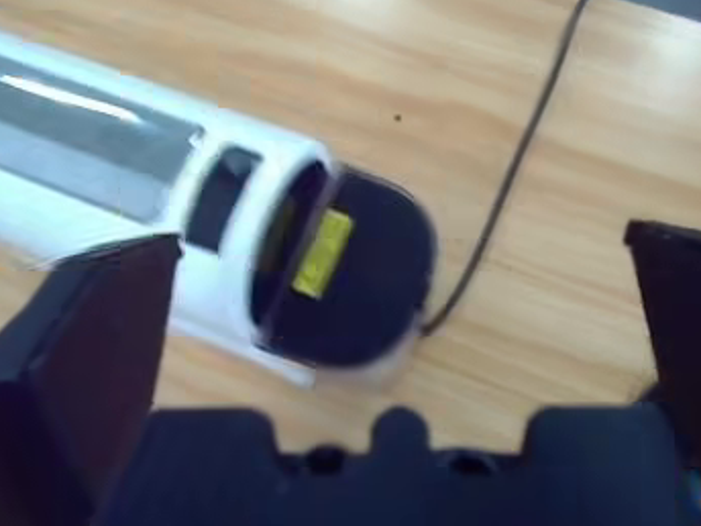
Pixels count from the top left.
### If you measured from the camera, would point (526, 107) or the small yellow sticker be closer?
The small yellow sticker.

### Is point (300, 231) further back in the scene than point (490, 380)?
No.

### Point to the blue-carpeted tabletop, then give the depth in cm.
I don't see the blue-carpeted tabletop anywhere in the frame.

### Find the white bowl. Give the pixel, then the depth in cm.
I can't spot any white bowl.

